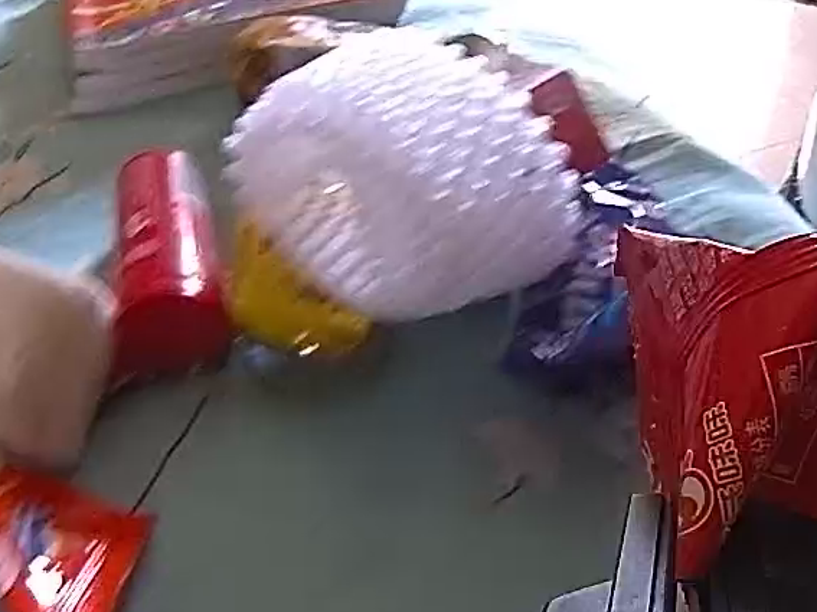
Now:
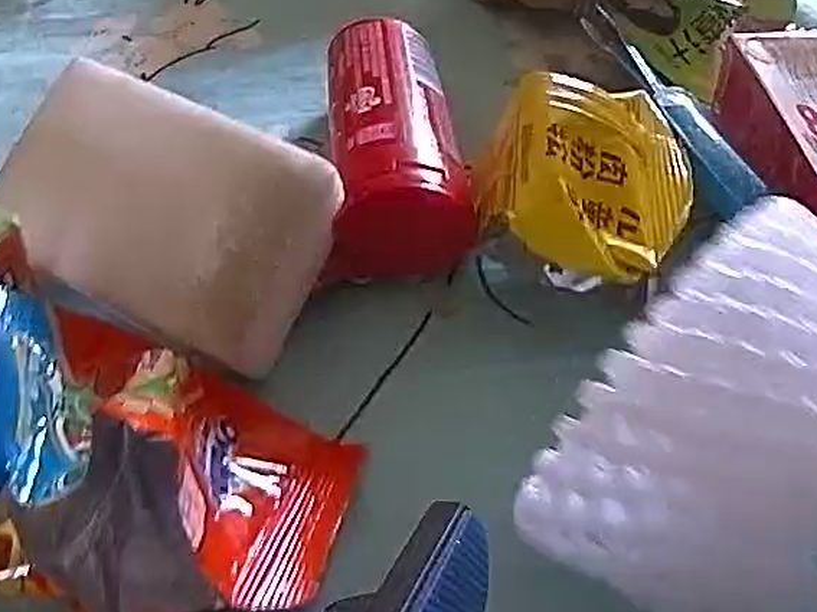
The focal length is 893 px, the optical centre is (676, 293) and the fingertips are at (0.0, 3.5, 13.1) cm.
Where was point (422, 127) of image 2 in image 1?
[185, 241]
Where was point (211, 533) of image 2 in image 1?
[17, 587]
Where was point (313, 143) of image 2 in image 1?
[103, 267]
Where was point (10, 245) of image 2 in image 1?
out of view
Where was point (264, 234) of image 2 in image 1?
[49, 349]
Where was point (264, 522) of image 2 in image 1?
[72, 577]
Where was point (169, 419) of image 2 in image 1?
out of view
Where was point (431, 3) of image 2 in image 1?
[208, 128]
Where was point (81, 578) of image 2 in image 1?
out of view
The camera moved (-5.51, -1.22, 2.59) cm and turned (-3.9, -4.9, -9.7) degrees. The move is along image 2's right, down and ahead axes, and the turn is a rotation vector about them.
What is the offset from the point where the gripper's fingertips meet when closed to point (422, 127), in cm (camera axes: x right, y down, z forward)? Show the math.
In image 1: (185, 241)
Lens distortion: too large to triangulate
Estimated depth ≈ 21.4 cm
Right of the camera ≈ -6.3 cm
Down from the camera ≈ -4.2 cm
From the fingertips = (right, down, depth) − fingertips = (-6.3, -4.2, 21.4) − (0.0, 3.5, 13.1) = (-6.3, -7.7, 8.3) cm
If I closed now, would that point be between the fingertips? no
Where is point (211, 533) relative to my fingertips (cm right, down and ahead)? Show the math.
In image 1: (17, 587)
Lens distortion: too large to triangulate
Estimated depth ≈ 13.4 cm
Right of the camera ≈ -8.0 cm
Down from the camera ≈ 4.1 cm
From the fingertips = (right, down, depth) − fingertips = (-8.0, 4.1, 13.4) − (0.0, 3.5, 13.1) = (-8.0, 0.6, 0.3) cm
If I closed now, would that point be between the fingertips? no
